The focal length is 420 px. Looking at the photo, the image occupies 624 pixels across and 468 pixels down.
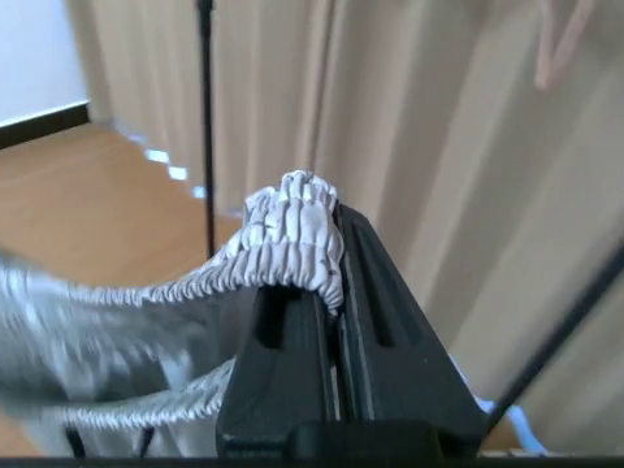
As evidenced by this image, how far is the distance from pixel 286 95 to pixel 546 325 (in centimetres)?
74.2

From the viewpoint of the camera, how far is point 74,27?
54.33 inches

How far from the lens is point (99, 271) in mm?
1249

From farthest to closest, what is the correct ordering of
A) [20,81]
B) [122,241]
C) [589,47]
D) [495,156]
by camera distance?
[20,81], [122,241], [495,156], [589,47]

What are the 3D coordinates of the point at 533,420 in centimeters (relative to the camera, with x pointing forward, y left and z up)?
(106.2, -54.5, -46.0)

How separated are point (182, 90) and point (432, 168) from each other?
0.754m

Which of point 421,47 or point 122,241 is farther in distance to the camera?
point 122,241

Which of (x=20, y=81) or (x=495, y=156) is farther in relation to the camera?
(x=20, y=81)

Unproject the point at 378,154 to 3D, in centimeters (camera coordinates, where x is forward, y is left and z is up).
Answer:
(93.6, -14.6, 17.4)

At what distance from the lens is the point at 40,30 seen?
165.3cm

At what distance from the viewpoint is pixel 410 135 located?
0.860 m

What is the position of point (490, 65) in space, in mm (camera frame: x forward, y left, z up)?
(702, -291, 274)

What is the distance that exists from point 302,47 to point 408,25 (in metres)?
0.231

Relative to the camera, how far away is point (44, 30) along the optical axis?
5.452ft

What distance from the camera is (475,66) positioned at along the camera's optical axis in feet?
2.330

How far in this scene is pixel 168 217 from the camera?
56.42 inches

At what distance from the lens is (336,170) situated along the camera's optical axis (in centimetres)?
101.0

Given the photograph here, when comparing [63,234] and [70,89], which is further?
[70,89]

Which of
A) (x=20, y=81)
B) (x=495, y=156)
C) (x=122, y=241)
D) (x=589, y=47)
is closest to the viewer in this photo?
(x=589, y=47)

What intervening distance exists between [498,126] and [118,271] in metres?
1.079

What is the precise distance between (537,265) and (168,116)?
1082 millimetres

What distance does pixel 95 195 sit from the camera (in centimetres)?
149.5

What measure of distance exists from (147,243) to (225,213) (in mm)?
268
